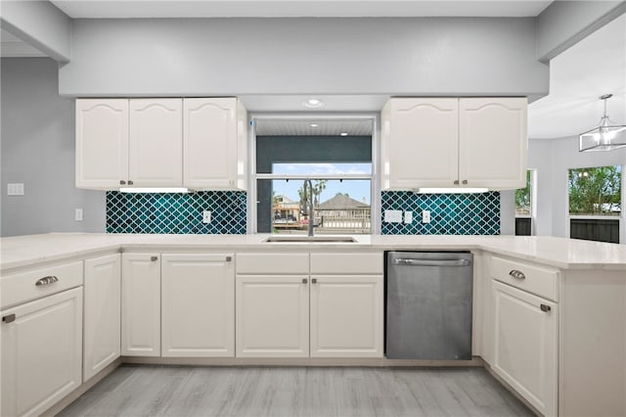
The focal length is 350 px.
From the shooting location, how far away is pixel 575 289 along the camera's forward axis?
1.61 metres

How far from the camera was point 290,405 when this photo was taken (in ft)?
6.32

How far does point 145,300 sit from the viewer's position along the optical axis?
2.34 metres

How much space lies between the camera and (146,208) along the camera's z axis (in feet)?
9.98

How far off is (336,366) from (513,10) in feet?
9.05

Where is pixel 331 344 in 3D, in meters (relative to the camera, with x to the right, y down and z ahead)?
(0.12, 0.91, 2.34)

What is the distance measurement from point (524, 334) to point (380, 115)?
1.97 m

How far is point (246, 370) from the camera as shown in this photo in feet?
7.68

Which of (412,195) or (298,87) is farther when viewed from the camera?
(412,195)

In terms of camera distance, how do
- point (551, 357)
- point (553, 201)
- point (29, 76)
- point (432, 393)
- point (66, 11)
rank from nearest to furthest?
point (551, 357) → point (432, 393) → point (66, 11) → point (29, 76) → point (553, 201)

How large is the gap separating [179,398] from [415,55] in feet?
8.92

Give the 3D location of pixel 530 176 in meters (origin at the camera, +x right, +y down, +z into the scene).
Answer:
(4.45, -0.65, 7.13)

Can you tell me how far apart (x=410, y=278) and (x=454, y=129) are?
1.16m

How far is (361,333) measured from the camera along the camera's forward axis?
2.34 metres

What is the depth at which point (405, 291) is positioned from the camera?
2328 millimetres

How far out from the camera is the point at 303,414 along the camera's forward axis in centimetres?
185

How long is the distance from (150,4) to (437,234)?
2.80 metres

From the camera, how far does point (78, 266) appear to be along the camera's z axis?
195cm

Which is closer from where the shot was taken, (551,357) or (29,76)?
(551,357)

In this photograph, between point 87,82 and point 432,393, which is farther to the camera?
point 87,82

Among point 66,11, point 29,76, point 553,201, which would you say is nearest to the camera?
point 66,11

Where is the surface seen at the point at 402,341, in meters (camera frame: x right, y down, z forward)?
(0.59, 0.88, 2.32)

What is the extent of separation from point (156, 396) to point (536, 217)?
24.4ft
